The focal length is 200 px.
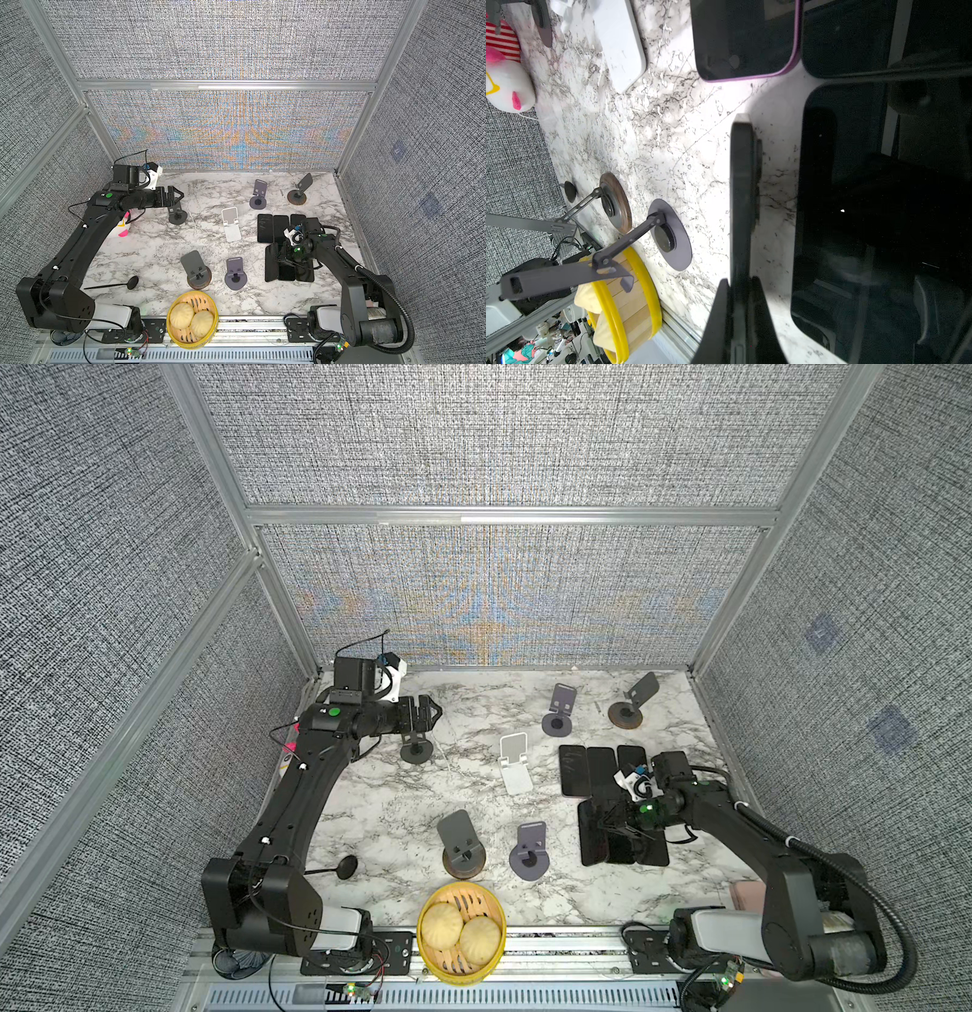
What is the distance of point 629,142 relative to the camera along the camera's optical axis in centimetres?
24.6

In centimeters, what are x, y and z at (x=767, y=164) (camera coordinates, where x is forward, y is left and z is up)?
(12.7, -2.4, 1.1)

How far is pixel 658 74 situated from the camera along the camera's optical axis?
174 millimetres

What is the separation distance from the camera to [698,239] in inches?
8.03

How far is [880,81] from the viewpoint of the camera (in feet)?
0.24

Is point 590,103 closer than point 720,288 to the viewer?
No

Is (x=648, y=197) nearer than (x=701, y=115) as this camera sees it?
No

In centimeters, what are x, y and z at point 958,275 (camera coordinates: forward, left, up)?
(7.6, -8.8, -3.4)

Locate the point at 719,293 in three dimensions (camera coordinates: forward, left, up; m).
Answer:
(0.083, 0.004, -0.042)

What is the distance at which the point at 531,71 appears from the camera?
471mm

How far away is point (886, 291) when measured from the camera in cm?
9.6

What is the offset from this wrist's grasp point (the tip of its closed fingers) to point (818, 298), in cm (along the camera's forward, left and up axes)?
(2.7, -5.1, -1.8)

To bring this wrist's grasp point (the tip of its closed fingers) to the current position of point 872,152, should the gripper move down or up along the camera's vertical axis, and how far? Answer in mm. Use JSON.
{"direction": "up", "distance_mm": 59}

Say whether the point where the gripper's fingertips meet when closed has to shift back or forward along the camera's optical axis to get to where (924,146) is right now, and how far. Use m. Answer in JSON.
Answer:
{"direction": "back", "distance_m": 0.025}

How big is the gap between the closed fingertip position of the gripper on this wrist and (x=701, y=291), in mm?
152

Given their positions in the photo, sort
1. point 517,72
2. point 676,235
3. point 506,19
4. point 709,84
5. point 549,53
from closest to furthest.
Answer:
point 709,84
point 676,235
point 549,53
point 517,72
point 506,19

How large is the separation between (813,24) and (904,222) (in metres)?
0.09

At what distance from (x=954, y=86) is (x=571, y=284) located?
0.847 ft

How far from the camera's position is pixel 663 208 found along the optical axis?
0.767 feet

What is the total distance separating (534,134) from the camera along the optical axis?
63.0cm

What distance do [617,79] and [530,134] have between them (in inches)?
24.82

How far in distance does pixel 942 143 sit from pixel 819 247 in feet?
0.23

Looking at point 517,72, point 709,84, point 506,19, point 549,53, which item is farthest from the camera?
point 506,19

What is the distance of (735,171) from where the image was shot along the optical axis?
68 millimetres

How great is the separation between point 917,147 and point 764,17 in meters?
0.09

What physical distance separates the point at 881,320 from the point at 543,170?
0.86 meters
